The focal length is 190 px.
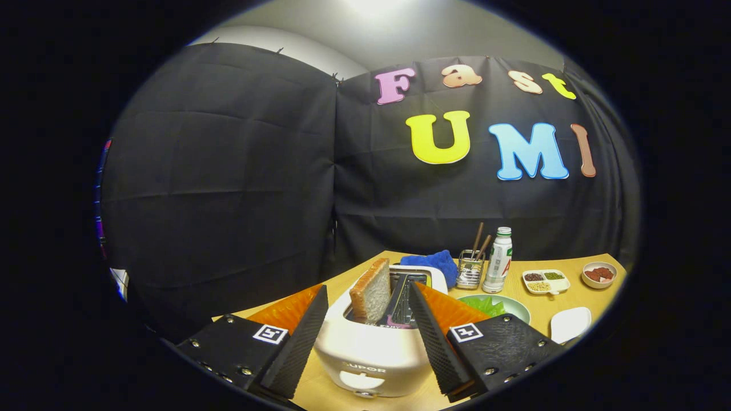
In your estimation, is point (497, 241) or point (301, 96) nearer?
point (497, 241)

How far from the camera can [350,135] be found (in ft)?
3.327

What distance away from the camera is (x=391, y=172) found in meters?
0.897

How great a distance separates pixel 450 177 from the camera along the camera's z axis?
0.747m

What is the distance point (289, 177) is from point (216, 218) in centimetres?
42.3

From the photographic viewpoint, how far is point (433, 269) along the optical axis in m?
0.263

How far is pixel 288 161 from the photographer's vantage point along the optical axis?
2.730ft

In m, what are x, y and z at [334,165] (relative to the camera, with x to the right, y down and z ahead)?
(-0.219, -0.332, 1.090)

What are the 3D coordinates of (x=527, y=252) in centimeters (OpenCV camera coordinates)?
(65.2, 18.7, 55.8)

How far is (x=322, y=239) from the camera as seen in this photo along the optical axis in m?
1.032

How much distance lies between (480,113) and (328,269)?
4.174 feet

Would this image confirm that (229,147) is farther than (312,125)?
No

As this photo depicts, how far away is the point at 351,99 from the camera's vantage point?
1.006m

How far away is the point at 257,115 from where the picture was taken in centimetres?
64.6

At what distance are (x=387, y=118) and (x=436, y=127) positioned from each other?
0.931 feet

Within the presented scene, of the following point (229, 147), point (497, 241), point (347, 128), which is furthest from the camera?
point (347, 128)

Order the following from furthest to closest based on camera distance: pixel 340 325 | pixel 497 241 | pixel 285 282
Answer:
pixel 285 282 > pixel 497 241 > pixel 340 325

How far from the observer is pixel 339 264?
3.674 ft

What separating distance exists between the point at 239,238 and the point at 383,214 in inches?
27.28

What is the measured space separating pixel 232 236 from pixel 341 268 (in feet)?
2.274

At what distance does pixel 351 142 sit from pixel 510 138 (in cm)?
84.4

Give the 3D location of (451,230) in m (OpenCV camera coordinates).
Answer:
(0.346, 0.089, 0.751)
